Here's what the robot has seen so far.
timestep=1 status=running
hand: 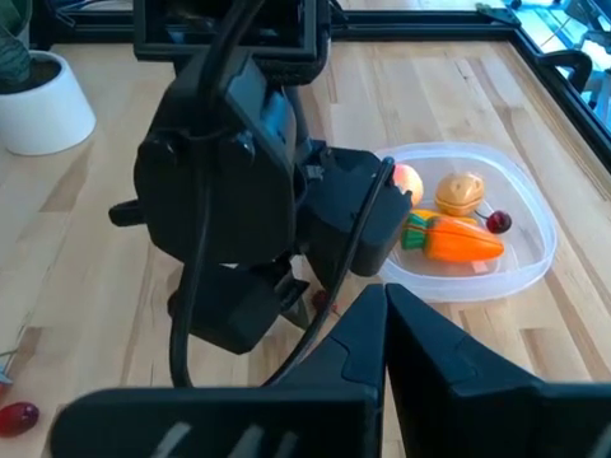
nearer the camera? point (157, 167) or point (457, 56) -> point (157, 167)
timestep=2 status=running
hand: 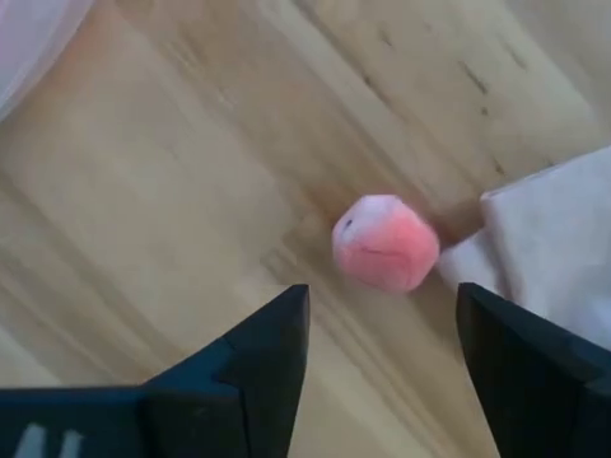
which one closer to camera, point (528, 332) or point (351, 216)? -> point (528, 332)
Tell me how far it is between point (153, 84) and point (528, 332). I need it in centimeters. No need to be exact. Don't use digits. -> thirteen centimetres
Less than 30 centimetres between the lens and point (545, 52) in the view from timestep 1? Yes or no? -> no
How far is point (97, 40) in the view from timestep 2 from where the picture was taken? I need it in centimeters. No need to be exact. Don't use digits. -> fourteen centimetres
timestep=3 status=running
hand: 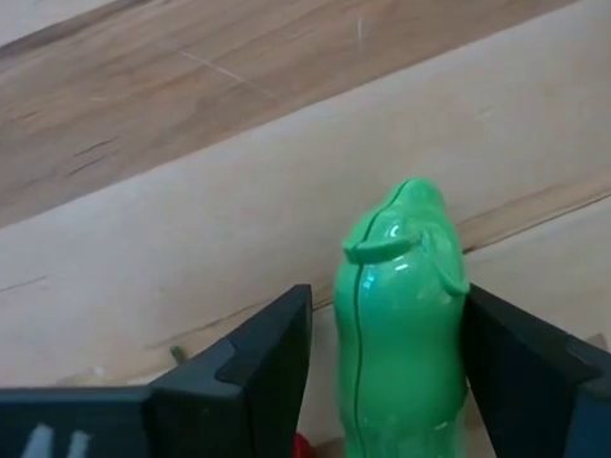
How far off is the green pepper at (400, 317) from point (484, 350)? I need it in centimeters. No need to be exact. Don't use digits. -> two centimetres
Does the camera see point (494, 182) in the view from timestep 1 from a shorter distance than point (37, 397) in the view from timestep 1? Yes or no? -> no
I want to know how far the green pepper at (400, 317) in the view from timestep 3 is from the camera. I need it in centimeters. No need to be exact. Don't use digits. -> nine centimetres
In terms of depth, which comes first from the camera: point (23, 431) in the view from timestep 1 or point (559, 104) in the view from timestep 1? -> point (23, 431) in the view from timestep 1
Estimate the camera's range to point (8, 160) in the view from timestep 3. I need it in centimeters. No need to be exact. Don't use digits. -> twelve centimetres
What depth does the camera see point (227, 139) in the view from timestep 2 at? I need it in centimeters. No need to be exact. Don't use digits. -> fourteen centimetres
